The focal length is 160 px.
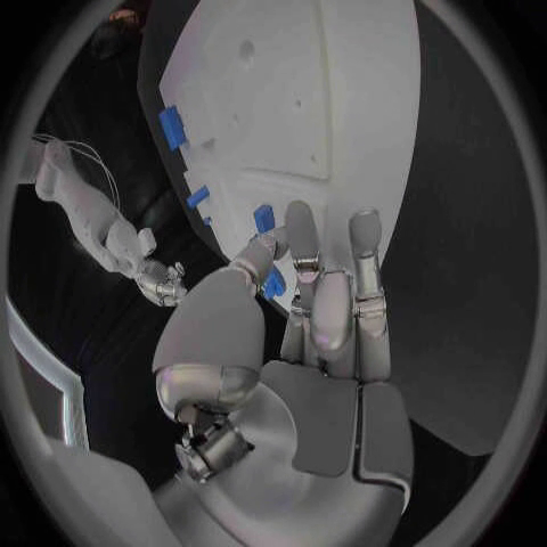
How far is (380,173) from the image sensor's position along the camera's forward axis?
0.072 meters

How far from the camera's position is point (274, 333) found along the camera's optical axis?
27.66 inches

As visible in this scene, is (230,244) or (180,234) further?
(180,234)

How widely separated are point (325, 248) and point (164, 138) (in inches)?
19.44

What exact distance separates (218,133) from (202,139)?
0.034 meters

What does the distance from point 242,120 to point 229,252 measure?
231 mm

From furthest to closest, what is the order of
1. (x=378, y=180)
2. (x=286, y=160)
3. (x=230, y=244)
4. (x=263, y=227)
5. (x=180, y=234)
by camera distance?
(x=180, y=234)
(x=230, y=244)
(x=263, y=227)
(x=286, y=160)
(x=378, y=180)

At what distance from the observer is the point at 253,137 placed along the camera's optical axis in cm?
11.3

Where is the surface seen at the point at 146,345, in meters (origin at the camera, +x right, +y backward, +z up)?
(-0.805, -0.723, -0.359)

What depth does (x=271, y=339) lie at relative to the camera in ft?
2.269

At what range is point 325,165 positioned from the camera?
8.8 centimetres

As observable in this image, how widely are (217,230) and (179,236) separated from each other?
1.074 meters

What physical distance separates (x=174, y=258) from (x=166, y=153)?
0.912m

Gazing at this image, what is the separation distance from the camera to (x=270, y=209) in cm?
14.4

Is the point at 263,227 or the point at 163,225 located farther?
the point at 163,225

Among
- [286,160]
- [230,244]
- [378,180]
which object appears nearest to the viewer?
[378,180]

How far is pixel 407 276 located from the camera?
0.095 metres

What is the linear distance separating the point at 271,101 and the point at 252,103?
0.020m

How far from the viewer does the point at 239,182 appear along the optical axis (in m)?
0.166

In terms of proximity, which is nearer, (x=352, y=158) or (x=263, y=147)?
(x=352, y=158)

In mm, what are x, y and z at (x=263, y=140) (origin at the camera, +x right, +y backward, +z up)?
(-9, -109, 89)

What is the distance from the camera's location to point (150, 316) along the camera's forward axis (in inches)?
32.86

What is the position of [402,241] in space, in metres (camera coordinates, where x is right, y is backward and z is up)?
(0.090, -0.085, 0.019)
